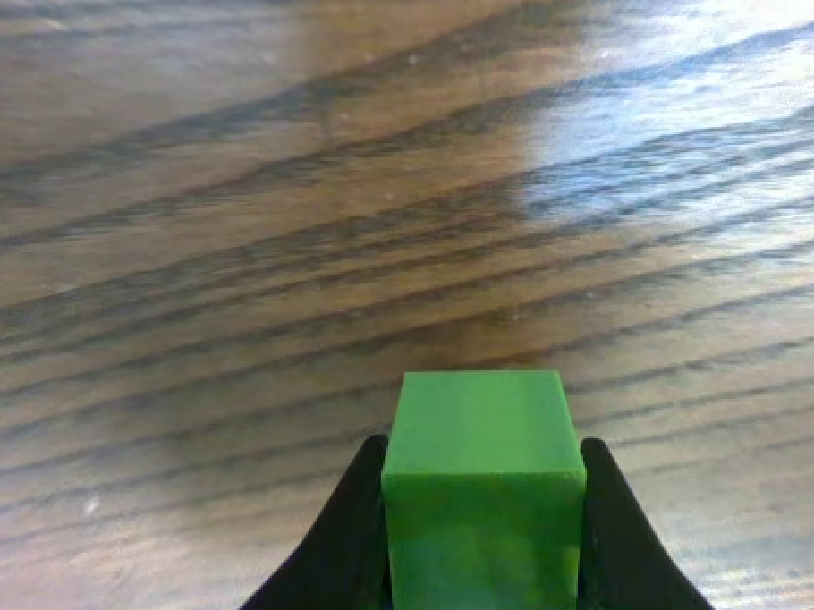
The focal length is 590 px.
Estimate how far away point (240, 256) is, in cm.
10.0
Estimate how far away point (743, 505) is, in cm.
12.6
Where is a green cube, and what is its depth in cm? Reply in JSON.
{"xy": [485, 474], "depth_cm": 7.6}
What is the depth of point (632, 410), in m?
0.116
